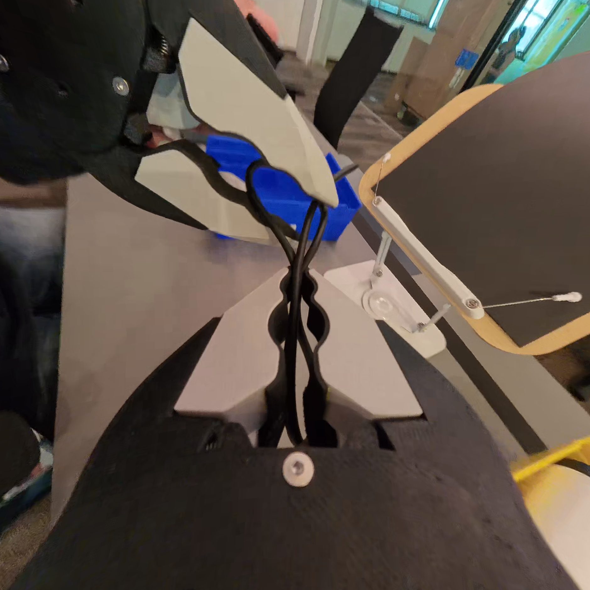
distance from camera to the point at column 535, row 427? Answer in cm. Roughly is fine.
~41 centimetres
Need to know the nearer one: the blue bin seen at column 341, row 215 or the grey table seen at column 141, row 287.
The grey table
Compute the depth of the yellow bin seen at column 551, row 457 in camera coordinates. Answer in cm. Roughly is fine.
~28 centimetres
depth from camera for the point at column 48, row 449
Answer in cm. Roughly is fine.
~30 centimetres
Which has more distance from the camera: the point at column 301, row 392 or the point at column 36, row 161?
The point at column 301, row 392
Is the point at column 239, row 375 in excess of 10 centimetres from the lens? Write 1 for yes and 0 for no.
0
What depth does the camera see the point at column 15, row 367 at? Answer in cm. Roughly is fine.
~31 centimetres
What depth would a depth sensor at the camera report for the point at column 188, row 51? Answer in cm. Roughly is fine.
~10 centimetres
